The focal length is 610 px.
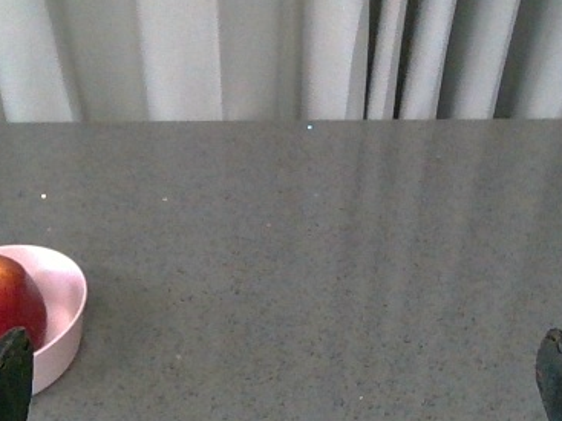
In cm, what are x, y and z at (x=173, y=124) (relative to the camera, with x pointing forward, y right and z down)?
(71.1, -12.7, -10.1)

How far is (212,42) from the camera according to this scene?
0.654 metres

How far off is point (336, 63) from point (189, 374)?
1.326 ft

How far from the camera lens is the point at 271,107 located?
2.351 feet

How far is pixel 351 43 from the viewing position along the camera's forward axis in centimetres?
64.9

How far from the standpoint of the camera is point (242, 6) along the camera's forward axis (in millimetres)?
641

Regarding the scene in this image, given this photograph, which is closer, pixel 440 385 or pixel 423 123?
pixel 440 385

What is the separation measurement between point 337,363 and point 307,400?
38 millimetres

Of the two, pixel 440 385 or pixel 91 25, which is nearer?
pixel 440 385

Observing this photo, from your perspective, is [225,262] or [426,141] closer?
[225,262]

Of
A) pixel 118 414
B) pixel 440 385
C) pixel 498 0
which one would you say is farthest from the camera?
pixel 498 0

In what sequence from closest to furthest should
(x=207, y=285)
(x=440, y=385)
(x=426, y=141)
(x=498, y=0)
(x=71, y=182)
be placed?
1. (x=440, y=385)
2. (x=207, y=285)
3. (x=71, y=182)
4. (x=498, y=0)
5. (x=426, y=141)

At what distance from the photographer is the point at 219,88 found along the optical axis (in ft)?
2.248

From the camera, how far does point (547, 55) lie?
2.284 ft

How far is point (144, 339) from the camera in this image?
41.3cm

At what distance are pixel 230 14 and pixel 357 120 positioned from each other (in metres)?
0.199

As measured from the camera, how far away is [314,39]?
2.179ft

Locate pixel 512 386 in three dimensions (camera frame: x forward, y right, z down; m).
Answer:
(0.398, 0.146, 0.112)

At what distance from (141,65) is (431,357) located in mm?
456

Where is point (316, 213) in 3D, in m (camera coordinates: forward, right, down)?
(0.555, 0.031, 0.003)

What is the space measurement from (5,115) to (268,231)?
388 millimetres

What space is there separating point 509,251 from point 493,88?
25.7cm

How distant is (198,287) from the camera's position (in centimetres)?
46.3
